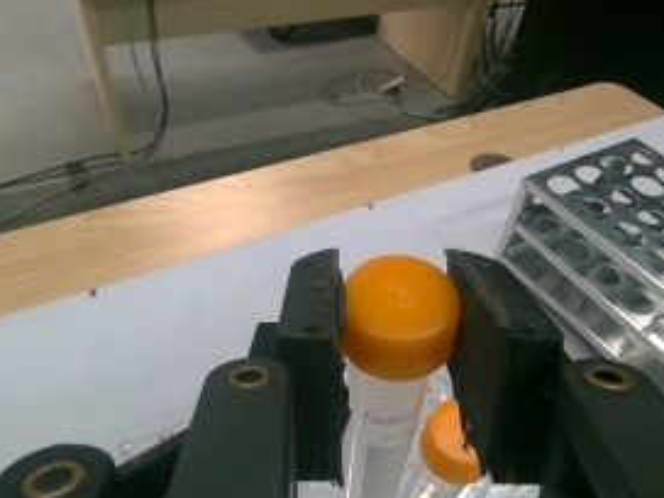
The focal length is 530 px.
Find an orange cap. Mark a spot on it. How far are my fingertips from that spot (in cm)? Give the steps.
Where the fingertips would meet: at (386, 297), depth ≈ 11.2 cm
Orange cap: at (447, 452), depth ≈ 13.6 cm
Forward = object depth - fingertip depth = 13.6 - 11.2 = 2.4 cm
Right of the fingertips ≈ 1.8 cm
Down from the fingertips ≈ 4.0 cm
Straight-line distance = √(forward² + right² + down²) = √(2.4² + 1.8² + 4.0²) = 5.0 cm
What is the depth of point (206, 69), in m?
1.999
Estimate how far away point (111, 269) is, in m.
0.366
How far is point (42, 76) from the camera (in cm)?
190.6
